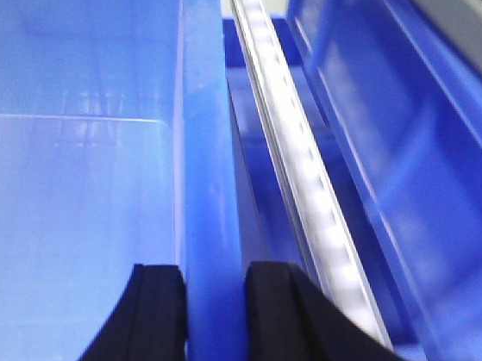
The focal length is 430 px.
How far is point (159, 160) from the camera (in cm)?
31.1
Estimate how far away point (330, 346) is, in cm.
7.3
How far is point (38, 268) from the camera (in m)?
0.265
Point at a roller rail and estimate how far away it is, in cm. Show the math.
Pixel: (297, 173)
Edges: (277, 178), (322, 161)
Span in the image = sqrt((322 - 277)^2 + (178 - 161)^2) = 48 px
Actual span: about 4.9 cm
Distance = focal length * actual span / span in the image = 430 * 4.9 / 48 = 43.9 cm
